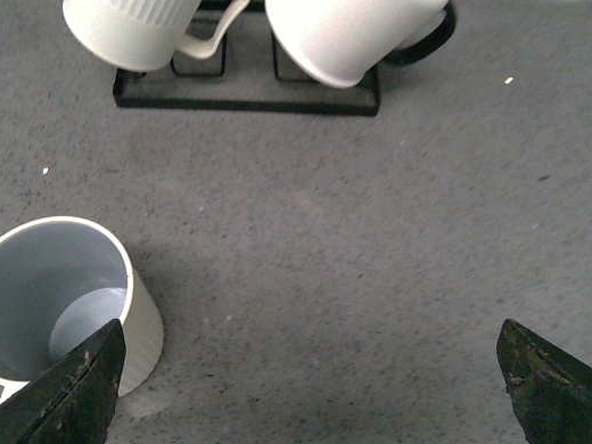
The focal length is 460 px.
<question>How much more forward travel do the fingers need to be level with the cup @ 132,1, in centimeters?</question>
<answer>23.2 centimeters</answer>
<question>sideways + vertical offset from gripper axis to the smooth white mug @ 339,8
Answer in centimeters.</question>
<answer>3.5 centimeters to the right, 4.9 centimeters up</answer>
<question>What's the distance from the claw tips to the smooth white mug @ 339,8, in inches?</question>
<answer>9.2 inches</answer>
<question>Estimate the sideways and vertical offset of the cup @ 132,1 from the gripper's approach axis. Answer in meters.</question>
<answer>0.090 meters to the left, 0.053 meters up</answer>
